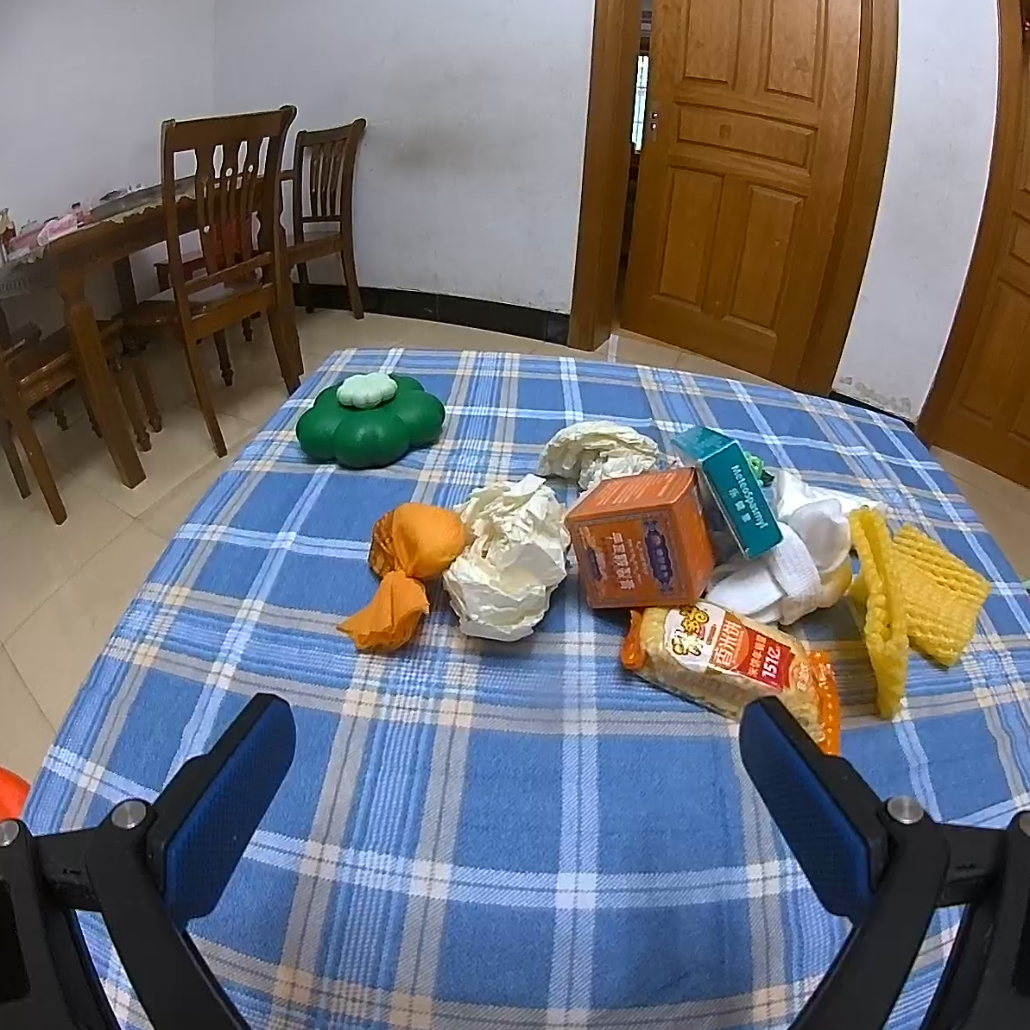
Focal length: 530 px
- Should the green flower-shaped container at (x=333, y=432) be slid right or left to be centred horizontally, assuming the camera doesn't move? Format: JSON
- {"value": "right"}
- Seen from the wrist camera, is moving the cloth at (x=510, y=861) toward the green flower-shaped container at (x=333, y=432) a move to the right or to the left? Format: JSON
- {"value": "left"}
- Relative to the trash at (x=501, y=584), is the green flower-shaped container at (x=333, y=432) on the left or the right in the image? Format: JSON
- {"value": "left"}
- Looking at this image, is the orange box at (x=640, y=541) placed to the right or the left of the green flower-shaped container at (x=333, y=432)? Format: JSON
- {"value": "right"}
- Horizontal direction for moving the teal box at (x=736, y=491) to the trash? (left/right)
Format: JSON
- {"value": "left"}
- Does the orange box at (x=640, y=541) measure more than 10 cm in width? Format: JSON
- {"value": false}
